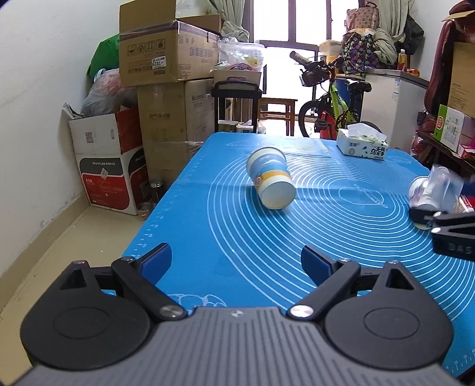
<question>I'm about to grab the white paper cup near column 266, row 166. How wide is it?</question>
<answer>roughly 5.0 centimetres</answer>
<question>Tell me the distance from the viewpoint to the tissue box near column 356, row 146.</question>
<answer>Around 48.8 centimetres.</answer>
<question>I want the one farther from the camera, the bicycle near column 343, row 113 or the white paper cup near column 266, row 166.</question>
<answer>The bicycle.</answer>
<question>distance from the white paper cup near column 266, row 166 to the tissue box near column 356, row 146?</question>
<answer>~32.6 centimetres</answer>
